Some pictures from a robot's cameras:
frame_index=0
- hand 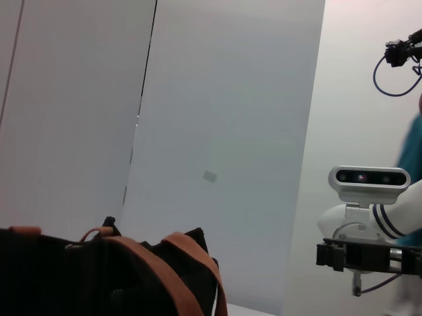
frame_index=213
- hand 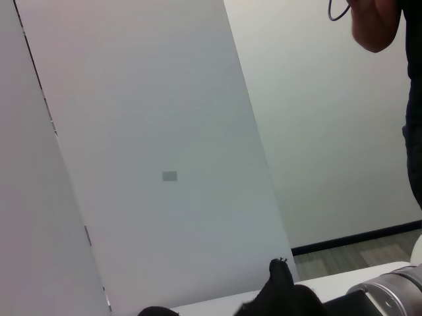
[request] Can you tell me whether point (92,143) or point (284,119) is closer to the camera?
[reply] Point (92,143).
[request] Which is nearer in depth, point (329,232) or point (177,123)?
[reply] Point (177,123).
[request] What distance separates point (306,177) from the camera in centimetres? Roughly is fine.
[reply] 233 cm.
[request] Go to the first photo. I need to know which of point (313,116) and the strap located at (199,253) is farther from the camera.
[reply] Point (313,116).
